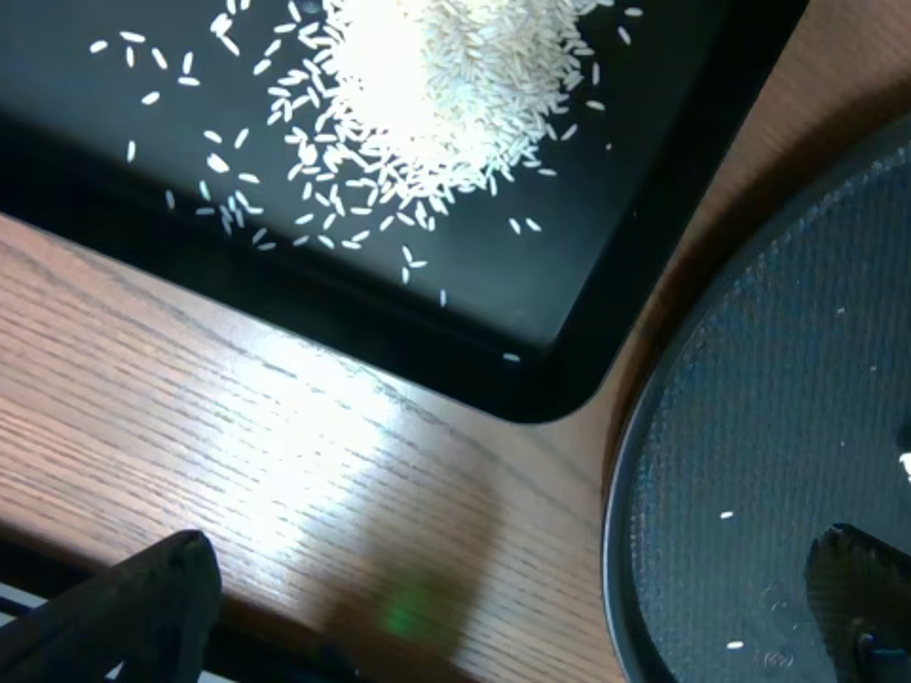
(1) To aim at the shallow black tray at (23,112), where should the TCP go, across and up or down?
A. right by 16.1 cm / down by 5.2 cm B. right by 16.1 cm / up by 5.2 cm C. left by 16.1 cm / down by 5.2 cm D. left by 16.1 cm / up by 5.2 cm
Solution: D
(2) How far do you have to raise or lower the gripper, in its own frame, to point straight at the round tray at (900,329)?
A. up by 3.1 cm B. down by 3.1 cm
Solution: B
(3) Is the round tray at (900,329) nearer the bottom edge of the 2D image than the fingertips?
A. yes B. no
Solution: B
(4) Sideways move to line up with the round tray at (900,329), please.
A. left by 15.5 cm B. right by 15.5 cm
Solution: B
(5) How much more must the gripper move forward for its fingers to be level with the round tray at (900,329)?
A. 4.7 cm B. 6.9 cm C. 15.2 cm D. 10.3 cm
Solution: C
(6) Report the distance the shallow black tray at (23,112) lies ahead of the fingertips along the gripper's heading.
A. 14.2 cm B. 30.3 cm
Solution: A
